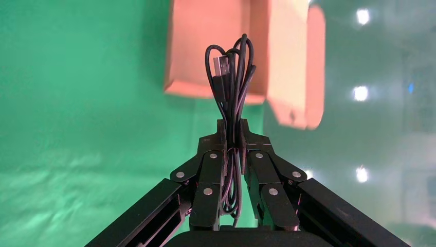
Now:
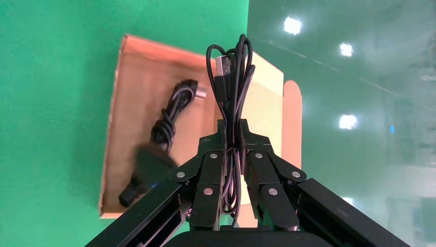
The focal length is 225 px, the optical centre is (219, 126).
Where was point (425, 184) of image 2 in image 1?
out of view
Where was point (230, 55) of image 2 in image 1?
on the gripper
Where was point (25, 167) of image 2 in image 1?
[107, 50]
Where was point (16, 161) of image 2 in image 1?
[101, 45]
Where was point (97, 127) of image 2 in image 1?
[157, 25]
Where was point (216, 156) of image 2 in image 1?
on the gripper
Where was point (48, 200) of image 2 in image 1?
[126, 79]
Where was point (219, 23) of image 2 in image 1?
out of view
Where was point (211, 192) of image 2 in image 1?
on the gripper
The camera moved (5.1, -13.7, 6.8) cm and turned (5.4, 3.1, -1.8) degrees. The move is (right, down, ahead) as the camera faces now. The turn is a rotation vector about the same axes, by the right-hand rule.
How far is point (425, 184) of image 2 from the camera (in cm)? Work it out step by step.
Same point in image 1: out of view, so can't triangulate
Estimated depth ≈ 131.3 cm
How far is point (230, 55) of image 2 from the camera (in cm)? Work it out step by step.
Same point in image 1: it moves with the camera, so can't triangulate
Estimated depth ≈ 14.6 cm
